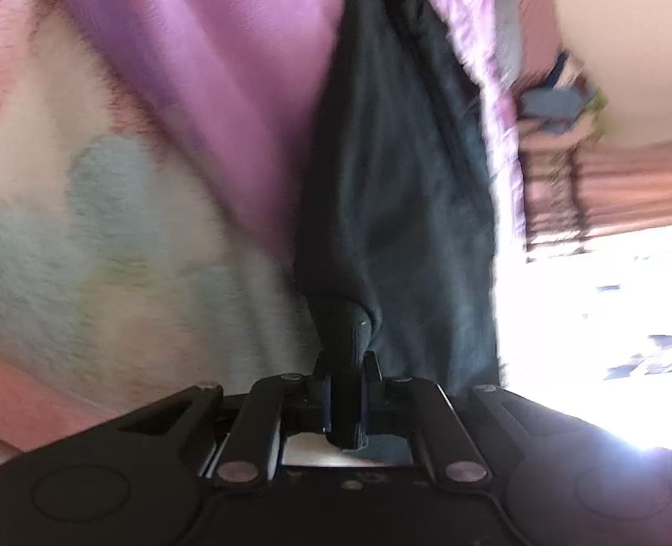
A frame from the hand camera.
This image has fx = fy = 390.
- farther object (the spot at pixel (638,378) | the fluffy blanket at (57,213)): The spot at pixel (638,378)
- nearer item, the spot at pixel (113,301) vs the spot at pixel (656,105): The spot at pixel (113,301)
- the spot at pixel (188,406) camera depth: 0.09 meters
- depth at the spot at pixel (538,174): 2.11 meters
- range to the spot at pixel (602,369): 2.40 meters
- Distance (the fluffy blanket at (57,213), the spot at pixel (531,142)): 2.57 meters
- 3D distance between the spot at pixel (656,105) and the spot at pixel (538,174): 1.29 meters
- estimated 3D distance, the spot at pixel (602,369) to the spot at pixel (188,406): 3.19 meters
